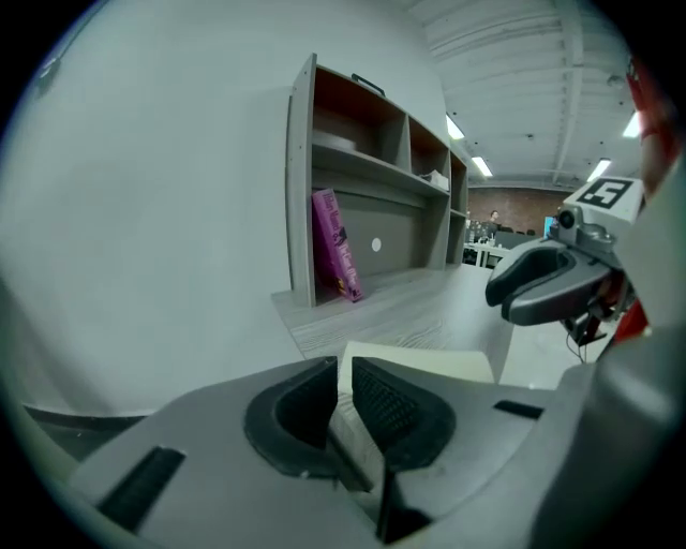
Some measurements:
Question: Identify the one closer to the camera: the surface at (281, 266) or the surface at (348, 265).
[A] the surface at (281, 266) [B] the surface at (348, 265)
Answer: [B] the surface at (348, 265)

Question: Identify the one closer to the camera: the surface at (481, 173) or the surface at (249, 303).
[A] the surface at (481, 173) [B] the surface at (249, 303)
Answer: [B] the surface at (249, 303)

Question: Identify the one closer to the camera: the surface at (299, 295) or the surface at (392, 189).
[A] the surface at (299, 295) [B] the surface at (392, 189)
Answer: [A] the surface at (299, 295)

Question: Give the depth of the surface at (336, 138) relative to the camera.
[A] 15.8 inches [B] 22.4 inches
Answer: [A] 15.8 inches

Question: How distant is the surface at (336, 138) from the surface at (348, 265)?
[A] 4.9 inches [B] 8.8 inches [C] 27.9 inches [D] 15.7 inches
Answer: [D] 15.7 inches

